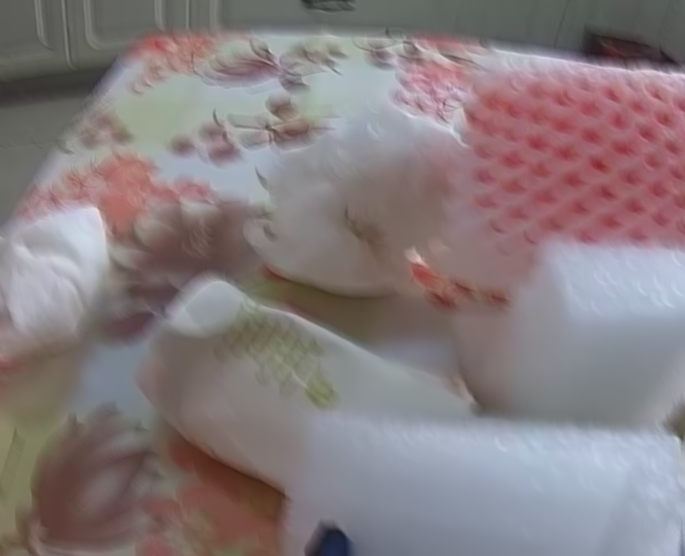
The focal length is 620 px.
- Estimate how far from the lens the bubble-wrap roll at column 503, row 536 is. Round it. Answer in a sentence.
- I'd say 0.09 meters.
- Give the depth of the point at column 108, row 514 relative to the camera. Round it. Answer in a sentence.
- It's 0.18 meters away.
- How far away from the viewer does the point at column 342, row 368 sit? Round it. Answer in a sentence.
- It's about 0.16 meters away.
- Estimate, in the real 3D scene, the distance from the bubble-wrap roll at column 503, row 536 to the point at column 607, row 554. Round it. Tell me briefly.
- 0.02 meters or so.
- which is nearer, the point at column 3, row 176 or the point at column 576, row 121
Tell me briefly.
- Should be the point at column 576, row 121.
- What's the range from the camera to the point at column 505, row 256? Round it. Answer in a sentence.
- It's 0.18 meters away.
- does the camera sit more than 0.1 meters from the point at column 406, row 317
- yep
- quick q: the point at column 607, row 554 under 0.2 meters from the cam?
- yep
